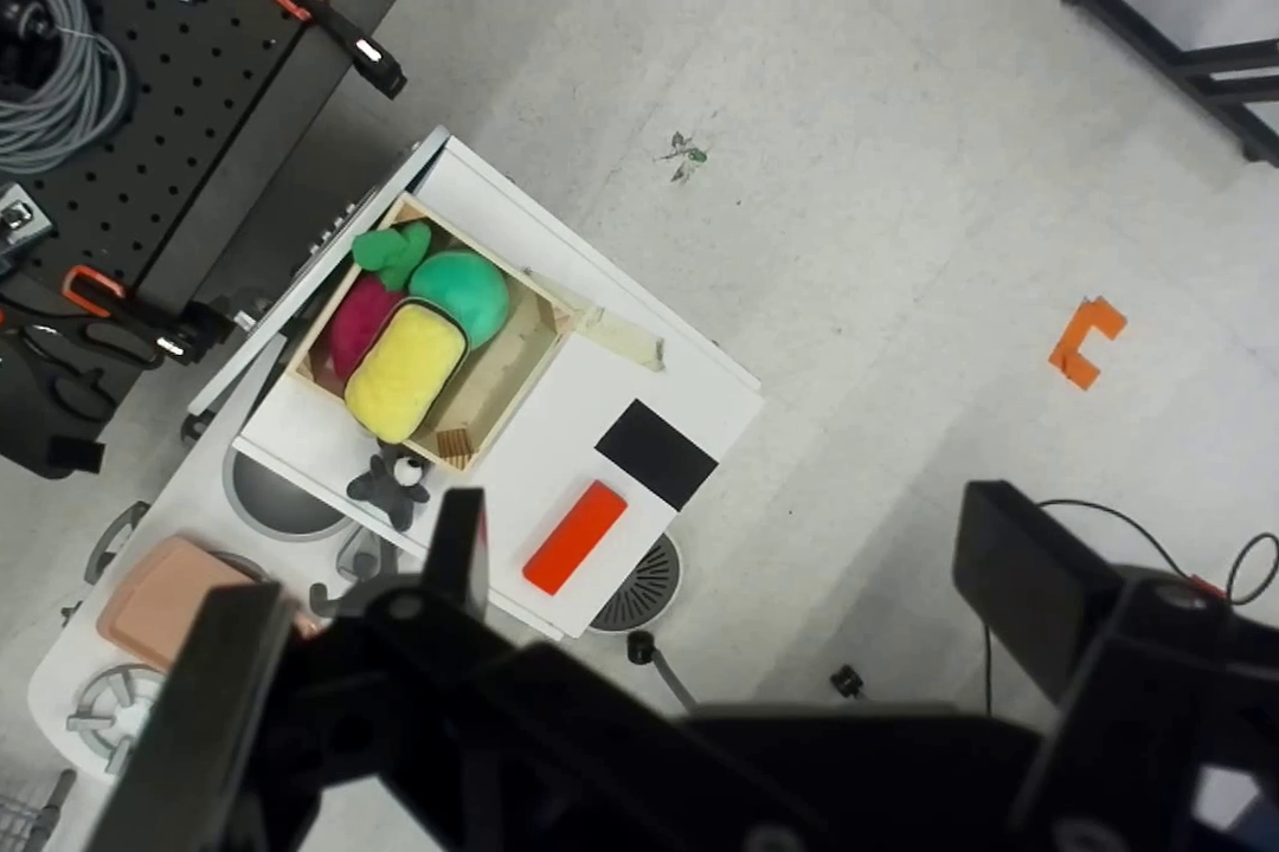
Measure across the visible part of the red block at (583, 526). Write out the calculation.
Actual size ≈ 9.2 cm
Opposite edges: (534, 586), (613, 490)
Size in pixels = √((613 - 534)² + (586 - 490)²) = 124 px
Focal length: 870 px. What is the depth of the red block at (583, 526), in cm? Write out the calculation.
Distance = focal length × actual size / size in pixels = 870 × 9.2 / 124 = 64.5 cm
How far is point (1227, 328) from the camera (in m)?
1.593
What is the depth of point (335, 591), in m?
1.004
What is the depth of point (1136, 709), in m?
0.087
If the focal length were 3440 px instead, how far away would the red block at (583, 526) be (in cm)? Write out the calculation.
Distance = focal length × actual size / size in pixels = 3440 × 9.2 / 124 = 255.2 cm
